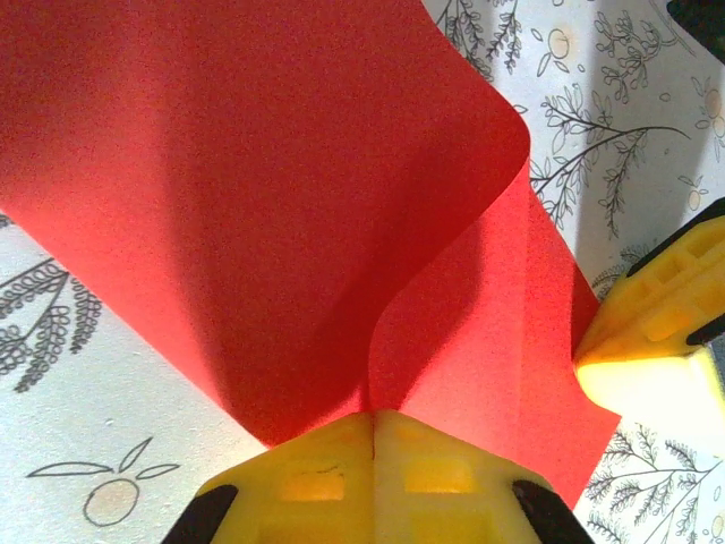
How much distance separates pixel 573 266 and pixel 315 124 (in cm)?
9.1

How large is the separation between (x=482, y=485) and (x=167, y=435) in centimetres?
5.7

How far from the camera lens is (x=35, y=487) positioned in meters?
0.07

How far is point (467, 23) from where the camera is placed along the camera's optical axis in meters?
0.12

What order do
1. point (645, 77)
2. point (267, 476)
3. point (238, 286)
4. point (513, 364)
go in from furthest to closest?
point (645, 77) > point (513, 364) > point (238, 286) > point (267, 476)

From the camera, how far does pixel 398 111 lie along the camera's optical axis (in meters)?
0.10

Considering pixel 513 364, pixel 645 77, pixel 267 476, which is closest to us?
pixel 267 476

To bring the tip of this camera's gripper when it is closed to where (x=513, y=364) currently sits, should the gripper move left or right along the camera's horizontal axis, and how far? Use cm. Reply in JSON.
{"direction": "right", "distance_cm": 3.9}

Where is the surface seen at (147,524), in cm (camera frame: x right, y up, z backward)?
(-4.0, -4.6, -8.0)

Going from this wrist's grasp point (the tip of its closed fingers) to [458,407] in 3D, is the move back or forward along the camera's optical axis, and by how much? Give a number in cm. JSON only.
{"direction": "forward", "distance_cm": 1.8}

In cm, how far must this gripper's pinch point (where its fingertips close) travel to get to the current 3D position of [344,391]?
1.1

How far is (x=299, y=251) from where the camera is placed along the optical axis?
0.304 feet

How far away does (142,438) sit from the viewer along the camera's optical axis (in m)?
0.08

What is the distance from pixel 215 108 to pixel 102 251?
33 mm

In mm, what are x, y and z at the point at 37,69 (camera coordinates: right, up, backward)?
(-53, 33, -71)

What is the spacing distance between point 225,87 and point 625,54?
137 mm

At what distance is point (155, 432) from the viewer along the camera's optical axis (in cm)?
8.1

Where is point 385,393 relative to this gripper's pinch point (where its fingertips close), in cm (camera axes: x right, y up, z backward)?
(0.3, 0.6, -0.8)

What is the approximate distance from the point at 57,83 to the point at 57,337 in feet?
0.14

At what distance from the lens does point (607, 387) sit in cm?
12.7

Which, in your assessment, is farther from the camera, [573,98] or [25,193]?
[573,98]

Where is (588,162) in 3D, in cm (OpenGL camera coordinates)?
(7.1, 3.5, -14.0)

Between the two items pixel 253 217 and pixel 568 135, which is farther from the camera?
pixel 568 135

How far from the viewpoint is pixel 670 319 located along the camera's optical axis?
0.373 ft

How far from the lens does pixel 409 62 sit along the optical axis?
0.11 meters

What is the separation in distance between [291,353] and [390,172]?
0.153 feet

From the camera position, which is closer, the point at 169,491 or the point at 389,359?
the point at 169,491
